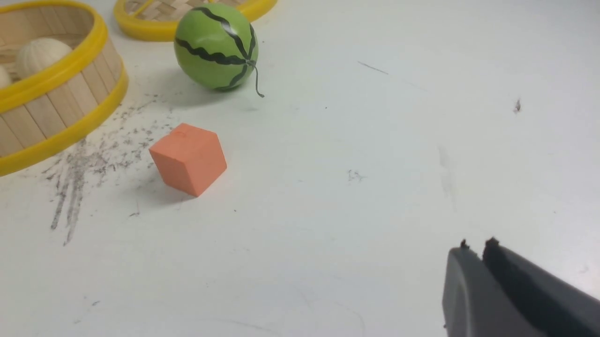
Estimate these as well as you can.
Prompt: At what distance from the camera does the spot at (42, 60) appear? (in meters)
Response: 0.369 m from the camera.

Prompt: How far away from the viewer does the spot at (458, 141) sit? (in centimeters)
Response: Somewhere near 32.7 cm.

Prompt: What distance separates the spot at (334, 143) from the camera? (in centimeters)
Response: Roughly 34.3 cm.

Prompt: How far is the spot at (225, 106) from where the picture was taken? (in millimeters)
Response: Depth: 399 mm.

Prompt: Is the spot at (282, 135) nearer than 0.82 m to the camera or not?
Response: Yes.

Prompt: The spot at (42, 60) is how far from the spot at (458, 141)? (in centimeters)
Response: Best guess: 35.6 cm.

